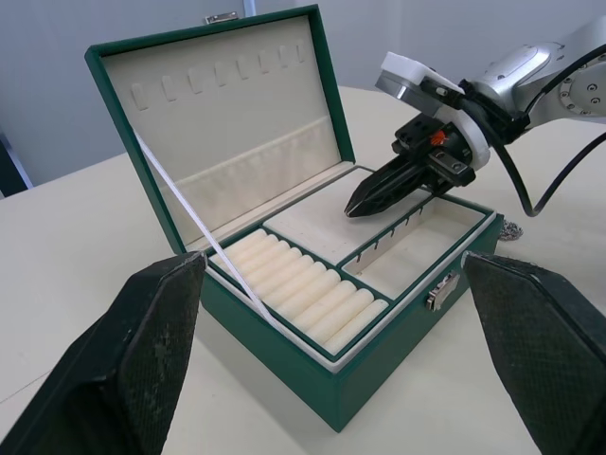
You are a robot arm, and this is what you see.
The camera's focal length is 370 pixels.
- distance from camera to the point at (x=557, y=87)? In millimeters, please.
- Roughly 269 millimetres
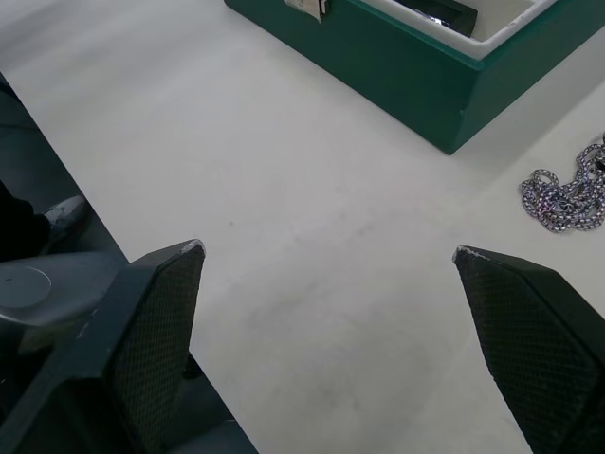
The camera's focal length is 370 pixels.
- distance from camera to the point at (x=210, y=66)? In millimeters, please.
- Roughly 251 millimetres
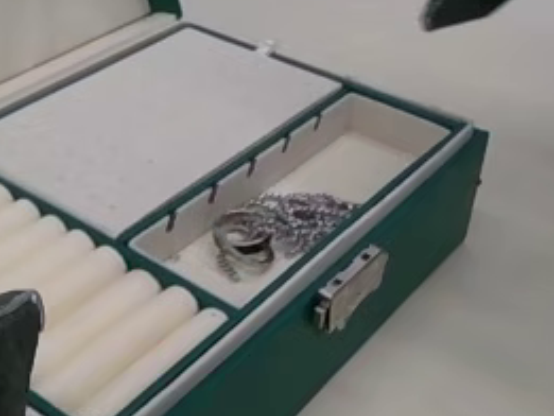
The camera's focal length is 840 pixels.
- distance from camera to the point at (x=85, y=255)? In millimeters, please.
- Roughly 268 millimetres
